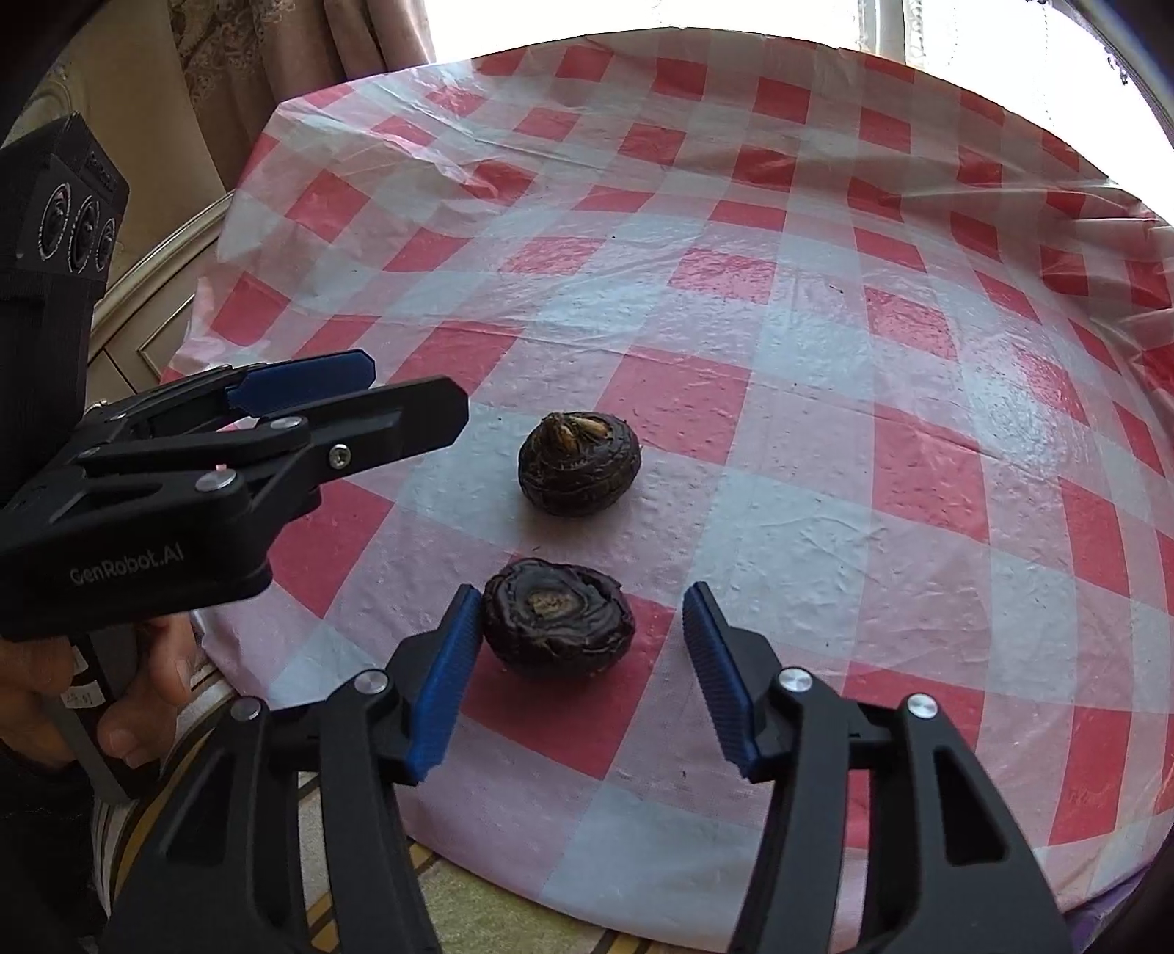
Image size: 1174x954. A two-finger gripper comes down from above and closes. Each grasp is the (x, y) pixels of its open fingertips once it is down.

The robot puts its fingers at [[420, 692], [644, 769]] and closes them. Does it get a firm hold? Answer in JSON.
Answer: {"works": false, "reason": "misses"}

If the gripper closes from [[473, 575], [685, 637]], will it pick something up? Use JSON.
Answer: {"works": true}

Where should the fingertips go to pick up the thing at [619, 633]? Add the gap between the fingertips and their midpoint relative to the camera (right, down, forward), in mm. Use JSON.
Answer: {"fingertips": [[473, 676], [652, 577]], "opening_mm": 60, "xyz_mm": [-6, 42, 125]}

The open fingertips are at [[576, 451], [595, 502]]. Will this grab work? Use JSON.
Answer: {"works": false, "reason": "too_narrow"}

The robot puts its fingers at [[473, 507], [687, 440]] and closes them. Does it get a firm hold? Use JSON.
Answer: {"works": true}

